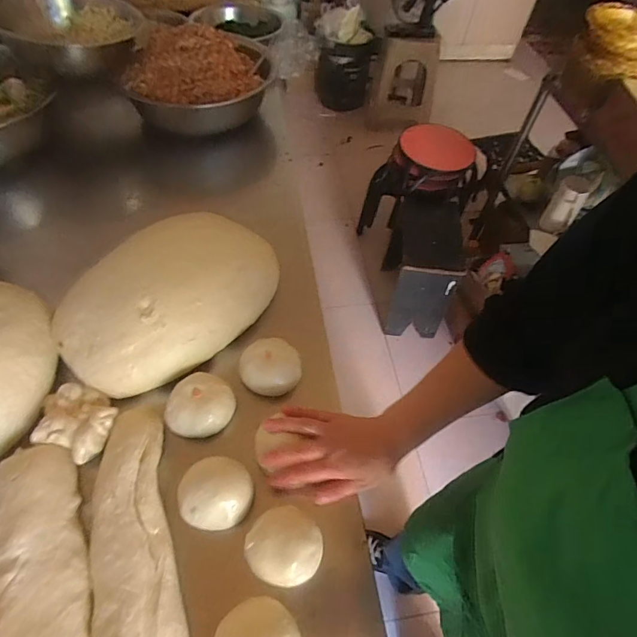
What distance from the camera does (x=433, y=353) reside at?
155.9 centimetres

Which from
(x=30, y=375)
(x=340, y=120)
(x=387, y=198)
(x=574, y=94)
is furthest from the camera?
(x=340, y=120)

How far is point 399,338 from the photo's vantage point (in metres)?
1.544

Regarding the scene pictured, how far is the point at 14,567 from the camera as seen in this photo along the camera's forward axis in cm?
40.0

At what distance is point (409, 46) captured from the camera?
75.20 inches

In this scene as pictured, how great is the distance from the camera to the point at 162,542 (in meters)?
0.435

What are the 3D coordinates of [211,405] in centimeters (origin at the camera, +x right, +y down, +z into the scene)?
(-13.3, 10.9, 52.1)

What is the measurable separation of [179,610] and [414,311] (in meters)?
1.201

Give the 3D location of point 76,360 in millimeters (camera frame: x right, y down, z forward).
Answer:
(-310, 53, 535)

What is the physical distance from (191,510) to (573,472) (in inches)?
14.88

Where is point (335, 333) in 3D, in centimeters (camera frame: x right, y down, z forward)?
(6.1, 5.3, 150.4)

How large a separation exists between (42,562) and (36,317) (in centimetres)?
31.1

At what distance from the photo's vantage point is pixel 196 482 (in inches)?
18.17

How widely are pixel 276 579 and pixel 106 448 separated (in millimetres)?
242

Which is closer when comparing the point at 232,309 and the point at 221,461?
the point at 221,461

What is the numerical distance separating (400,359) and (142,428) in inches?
45.54

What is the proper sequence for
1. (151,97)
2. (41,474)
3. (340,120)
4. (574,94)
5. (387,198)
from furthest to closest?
(340,120) → (387,198) → (574,94) → (151,97) → (41,474)

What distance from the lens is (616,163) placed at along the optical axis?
109.9cm

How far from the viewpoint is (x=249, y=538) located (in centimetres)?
44.2

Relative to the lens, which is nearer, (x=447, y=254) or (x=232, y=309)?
(x=232, y=309)

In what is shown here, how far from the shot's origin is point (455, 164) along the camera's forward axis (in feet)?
5.246

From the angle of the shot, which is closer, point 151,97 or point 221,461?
point 221,461

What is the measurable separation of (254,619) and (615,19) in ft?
4.372
